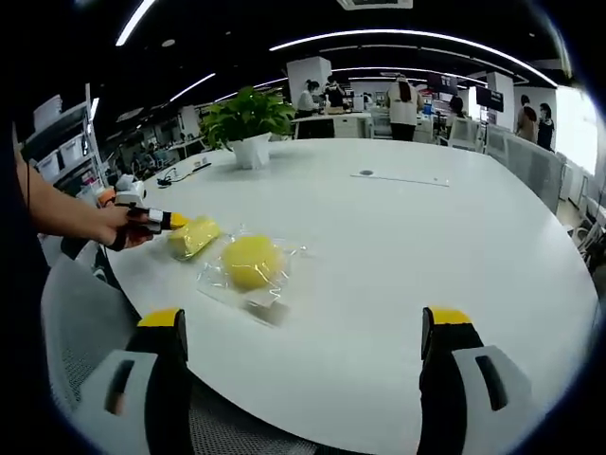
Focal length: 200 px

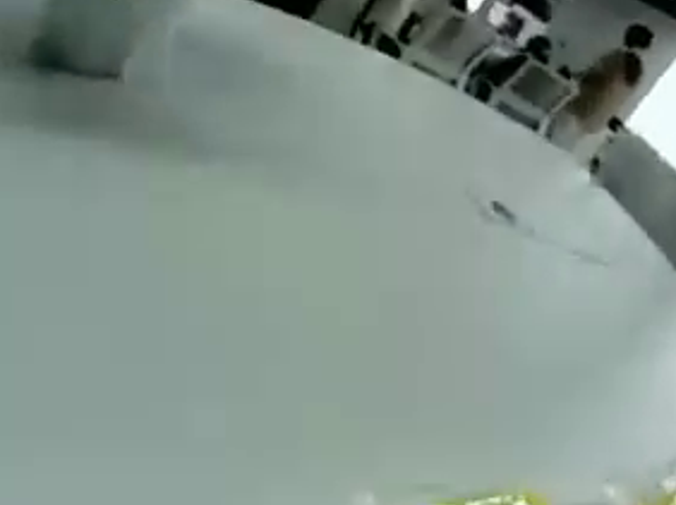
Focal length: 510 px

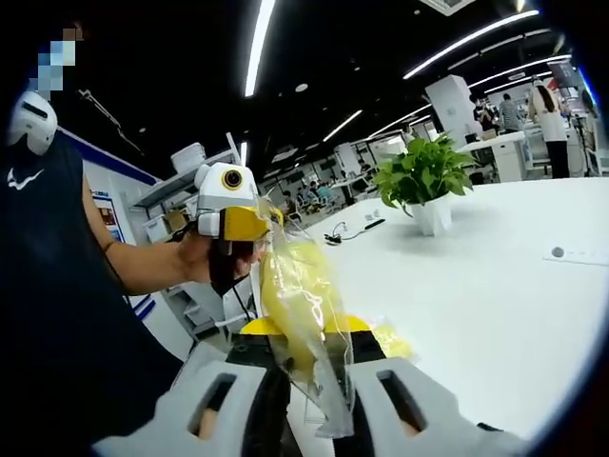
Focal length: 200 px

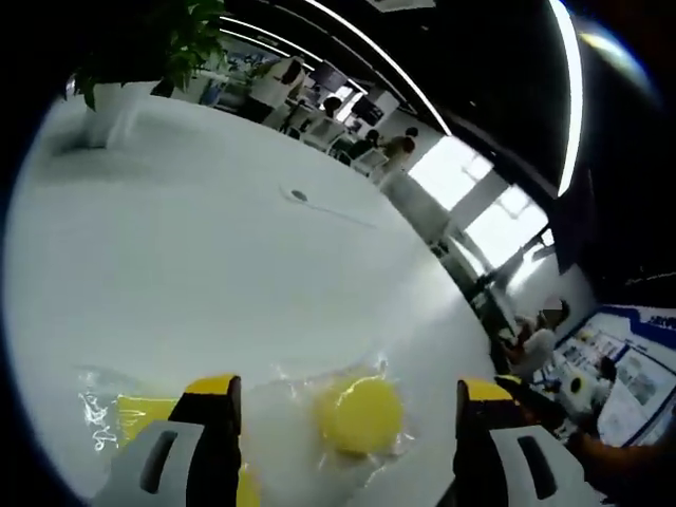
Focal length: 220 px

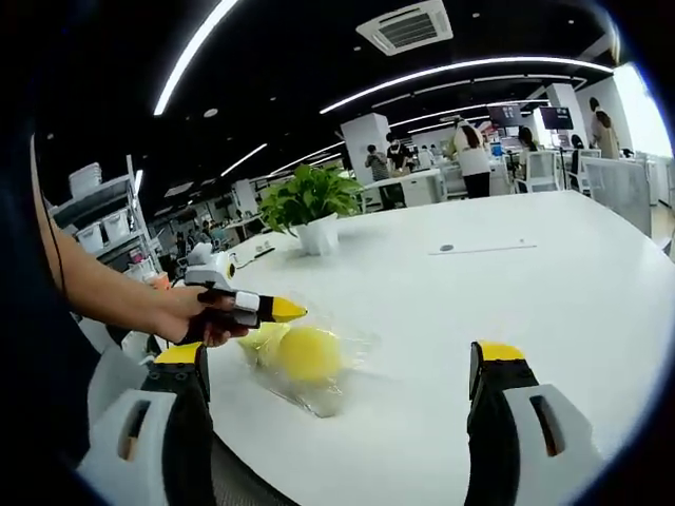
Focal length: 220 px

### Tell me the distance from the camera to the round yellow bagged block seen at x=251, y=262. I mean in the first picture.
9.8 inches.

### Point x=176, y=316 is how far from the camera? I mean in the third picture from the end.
78.6 inches.

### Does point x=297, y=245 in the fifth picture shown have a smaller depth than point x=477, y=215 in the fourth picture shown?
Yes.

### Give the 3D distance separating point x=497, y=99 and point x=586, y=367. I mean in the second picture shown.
119.2 inches.

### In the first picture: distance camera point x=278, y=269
10.3 inches.

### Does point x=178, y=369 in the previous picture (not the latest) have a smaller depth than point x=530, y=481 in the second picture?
Yes.

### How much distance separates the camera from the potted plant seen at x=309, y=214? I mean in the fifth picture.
29.8 inches.

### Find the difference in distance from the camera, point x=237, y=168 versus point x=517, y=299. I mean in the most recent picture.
206.1 inches.

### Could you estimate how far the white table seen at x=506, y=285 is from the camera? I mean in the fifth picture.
12.5 inches.

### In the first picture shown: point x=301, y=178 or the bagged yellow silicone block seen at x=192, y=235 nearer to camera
The bagged yellow silicone block seen at x=192, y=235.

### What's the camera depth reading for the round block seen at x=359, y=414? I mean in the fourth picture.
6.3 inches.

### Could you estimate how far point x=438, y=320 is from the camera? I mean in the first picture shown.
2.9 inches.

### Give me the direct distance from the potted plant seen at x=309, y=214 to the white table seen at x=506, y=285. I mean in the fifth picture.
24.7 inches.

